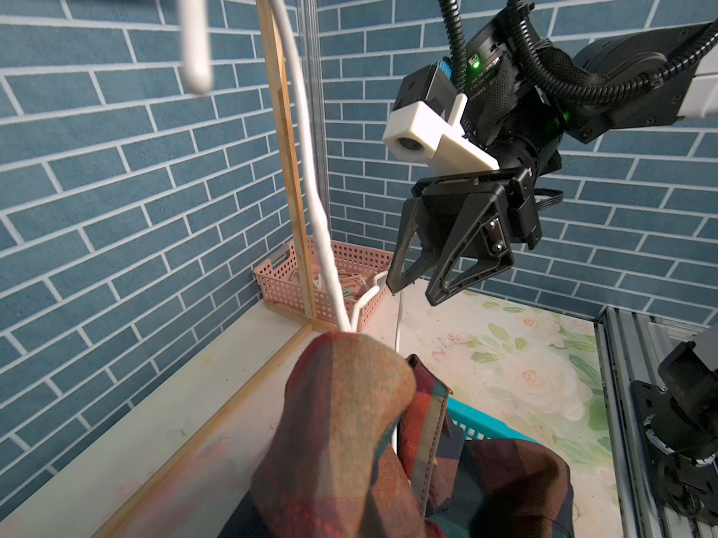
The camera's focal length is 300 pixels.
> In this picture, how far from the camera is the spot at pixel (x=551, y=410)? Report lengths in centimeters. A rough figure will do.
49 cm
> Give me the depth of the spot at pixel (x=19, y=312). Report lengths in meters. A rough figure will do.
0.34 m
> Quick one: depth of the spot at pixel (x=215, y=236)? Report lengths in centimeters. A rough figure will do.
59 cm
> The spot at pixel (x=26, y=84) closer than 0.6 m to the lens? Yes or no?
Yes
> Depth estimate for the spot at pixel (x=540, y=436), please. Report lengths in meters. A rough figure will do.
0.46 m
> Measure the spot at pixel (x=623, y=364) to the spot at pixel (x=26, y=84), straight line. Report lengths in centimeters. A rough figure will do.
95 cm
